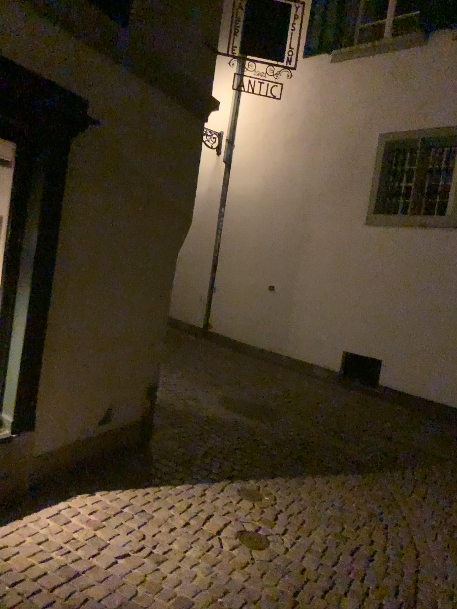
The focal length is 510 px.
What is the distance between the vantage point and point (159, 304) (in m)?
4.27

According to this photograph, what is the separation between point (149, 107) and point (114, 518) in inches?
110

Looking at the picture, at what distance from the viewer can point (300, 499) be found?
3.72 metres

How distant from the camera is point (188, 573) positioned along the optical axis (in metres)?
2.65

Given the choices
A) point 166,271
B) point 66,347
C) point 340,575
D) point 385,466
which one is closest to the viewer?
point 340,575

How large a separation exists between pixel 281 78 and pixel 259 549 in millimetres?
3749

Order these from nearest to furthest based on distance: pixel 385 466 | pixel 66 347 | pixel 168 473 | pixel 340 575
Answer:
pixel 340 575 → pixel 66 347 → pixel 168 473 → pixel 385 466

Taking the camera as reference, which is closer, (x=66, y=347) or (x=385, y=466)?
(x=66, y=347)

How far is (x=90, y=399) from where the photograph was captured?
367 centimetres

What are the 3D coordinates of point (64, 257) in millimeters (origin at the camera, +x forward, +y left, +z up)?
(3246, 1041, 261)

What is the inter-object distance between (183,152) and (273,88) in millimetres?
1060

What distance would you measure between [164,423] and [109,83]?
2954 mm

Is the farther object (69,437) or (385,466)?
(385,466)

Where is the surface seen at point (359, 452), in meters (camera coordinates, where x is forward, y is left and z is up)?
(4.91, -1.27, -1.49)

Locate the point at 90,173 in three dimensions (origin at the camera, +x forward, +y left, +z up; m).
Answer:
(3.33, 0.90, 0.81)

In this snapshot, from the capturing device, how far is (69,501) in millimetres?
3113

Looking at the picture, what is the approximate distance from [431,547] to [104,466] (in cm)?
230

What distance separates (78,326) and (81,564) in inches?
58.3

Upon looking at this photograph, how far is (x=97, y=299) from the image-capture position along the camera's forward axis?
3582 mm

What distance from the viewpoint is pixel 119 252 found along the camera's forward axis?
3705mm

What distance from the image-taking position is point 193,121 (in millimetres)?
4238

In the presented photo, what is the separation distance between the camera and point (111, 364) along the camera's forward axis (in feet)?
12.6

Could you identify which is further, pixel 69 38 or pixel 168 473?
pixel 168 473
